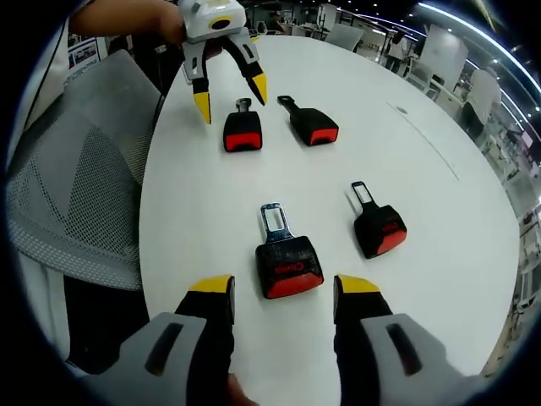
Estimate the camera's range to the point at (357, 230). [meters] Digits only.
0.173
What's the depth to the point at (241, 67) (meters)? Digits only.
0.190
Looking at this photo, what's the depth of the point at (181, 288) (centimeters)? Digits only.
13.3
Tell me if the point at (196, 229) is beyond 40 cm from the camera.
no
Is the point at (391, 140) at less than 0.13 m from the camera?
no
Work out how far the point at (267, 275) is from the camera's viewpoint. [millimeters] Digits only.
129
